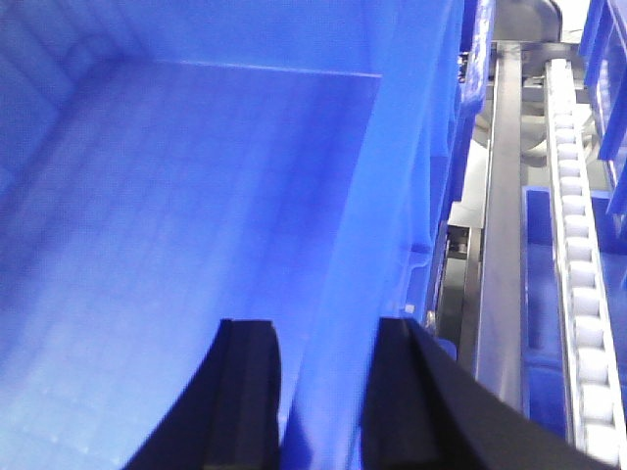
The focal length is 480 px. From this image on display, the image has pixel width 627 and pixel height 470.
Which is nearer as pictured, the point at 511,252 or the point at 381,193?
the point at 381,193

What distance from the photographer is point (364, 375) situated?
4.67 inches

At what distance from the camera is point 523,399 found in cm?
38.2

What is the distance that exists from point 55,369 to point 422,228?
240 mm

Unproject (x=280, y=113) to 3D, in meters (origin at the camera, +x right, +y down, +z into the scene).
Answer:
(-0.022, -0.073, 0.338)

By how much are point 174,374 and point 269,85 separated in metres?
0.20

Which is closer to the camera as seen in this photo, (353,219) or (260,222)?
(353,219)

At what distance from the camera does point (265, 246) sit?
0.959ft

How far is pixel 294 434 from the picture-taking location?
0.374ft

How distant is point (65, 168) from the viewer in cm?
36.6

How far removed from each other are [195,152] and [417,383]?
10.95 inches

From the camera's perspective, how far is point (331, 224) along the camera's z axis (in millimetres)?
308

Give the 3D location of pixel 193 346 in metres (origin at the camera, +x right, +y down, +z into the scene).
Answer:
(-0.065, 0.071, 0.269)

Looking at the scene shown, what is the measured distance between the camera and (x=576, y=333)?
418 mm

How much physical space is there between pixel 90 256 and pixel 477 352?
30.2cm

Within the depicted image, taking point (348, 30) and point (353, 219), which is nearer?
point (353, 219)

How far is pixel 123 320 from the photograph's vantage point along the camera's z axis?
28.0 cm

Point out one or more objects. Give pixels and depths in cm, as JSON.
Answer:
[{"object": "blue bin", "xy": [176, 216], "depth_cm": 31.2}]
